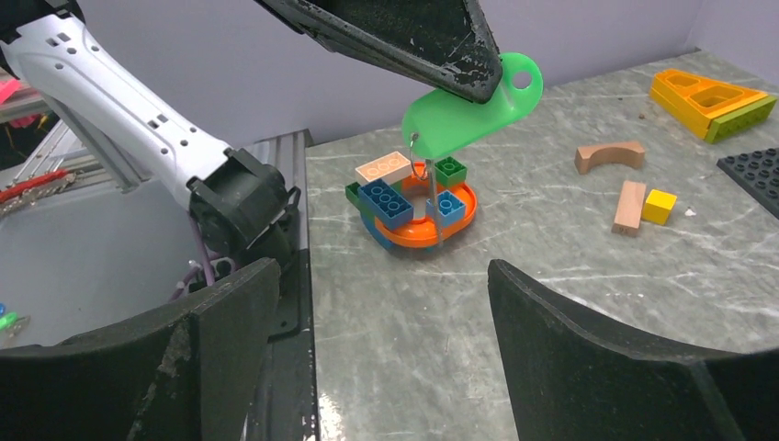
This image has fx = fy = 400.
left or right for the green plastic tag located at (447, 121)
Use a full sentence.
Aligning the TCP with the green plastic tag located at (447, 121) requires a shift to the right.
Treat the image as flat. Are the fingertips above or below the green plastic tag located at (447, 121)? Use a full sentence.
In the image, the fingertips are below the green plastic tag located at (447, 121).
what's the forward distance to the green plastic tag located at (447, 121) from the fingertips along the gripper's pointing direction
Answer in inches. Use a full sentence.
For the fingertips to be even with the green plastic tag located at (447, 121), the arm must advance 1.1 in.
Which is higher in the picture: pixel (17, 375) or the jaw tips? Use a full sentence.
The jaw tips are higher in the picture.
